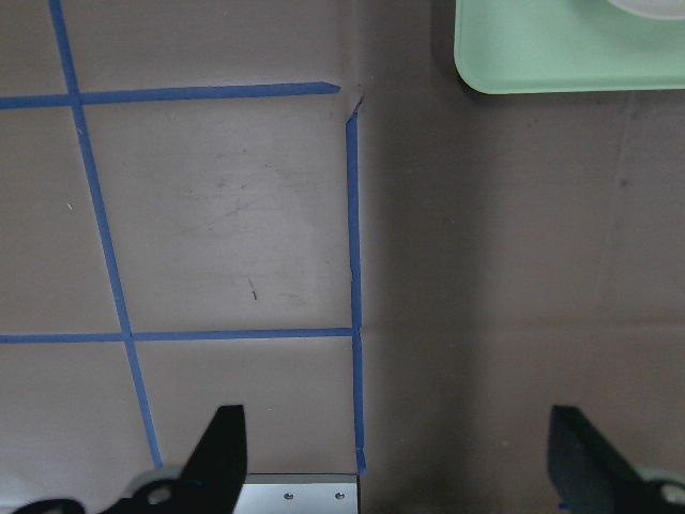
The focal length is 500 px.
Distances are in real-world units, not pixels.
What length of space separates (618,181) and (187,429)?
0.506m

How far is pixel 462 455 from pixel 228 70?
1.520ft

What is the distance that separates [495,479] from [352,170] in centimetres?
39.0

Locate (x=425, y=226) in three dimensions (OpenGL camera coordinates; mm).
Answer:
(68, 27, -462)

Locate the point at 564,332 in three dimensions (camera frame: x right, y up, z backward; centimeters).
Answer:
(21.3, -7.7, -50.0)

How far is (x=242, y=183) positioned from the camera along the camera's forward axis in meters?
0.451

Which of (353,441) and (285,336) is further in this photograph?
(353,441)

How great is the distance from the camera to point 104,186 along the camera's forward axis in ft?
1.492

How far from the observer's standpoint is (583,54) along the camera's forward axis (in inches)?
15.90

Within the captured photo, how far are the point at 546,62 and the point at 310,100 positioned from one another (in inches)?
7.68

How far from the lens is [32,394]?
544mm

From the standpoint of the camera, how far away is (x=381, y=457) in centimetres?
56.2

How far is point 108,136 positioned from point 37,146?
65 millimetres

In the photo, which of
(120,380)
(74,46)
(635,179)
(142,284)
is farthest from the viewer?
(120,380)

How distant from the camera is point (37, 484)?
1.948ft

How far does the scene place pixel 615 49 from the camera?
0.402 meters

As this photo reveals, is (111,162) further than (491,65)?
Yes

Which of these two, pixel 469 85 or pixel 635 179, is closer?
pixel 469 85

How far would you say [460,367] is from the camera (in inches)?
20.36

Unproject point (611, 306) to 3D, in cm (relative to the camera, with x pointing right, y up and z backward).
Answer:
(25.5, -5.0, -49.0)

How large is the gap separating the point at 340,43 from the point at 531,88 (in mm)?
161

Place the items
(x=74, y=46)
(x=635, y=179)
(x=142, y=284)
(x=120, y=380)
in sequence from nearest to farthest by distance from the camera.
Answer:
1. (x=74, y=46)
2. (x=635, y=179)
3. (x=142, y=284)
4. (x=120, y=380)

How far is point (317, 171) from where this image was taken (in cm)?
44.6
